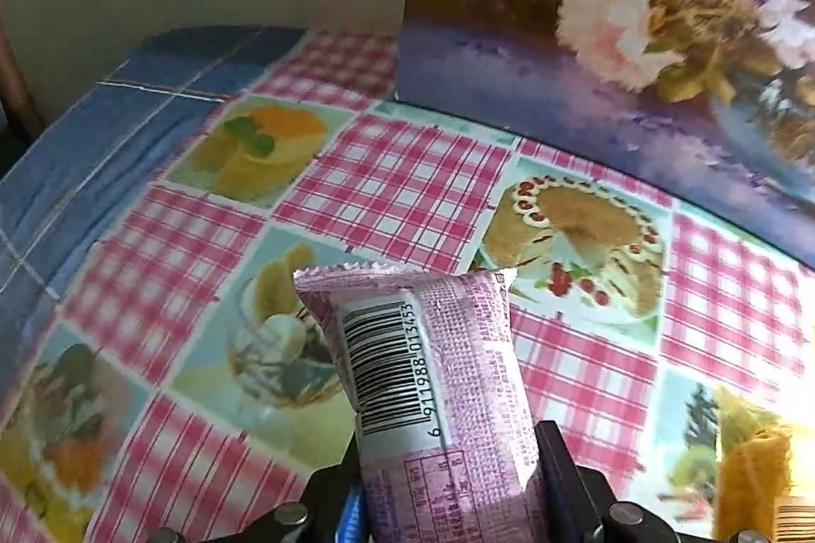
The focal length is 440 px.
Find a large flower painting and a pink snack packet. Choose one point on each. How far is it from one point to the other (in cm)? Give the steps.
Large flower painting: at (773, 25), depth ~ 17.2 cm
Pink snack packet: at (421, 346), depth ~ 10.2 cm
Offset in the image plane ~ 28.6 cm
Depth offset = 17.2 - 10.2 = 7.0 cm
Straight-line distance = sqrt(offset in the image plane**2 + depth offset**2) = sqrt(28.6**2 + 7.0**2) = 29.4 cm
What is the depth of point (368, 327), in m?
0.106
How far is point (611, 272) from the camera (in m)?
0.248
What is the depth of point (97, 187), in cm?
26.7
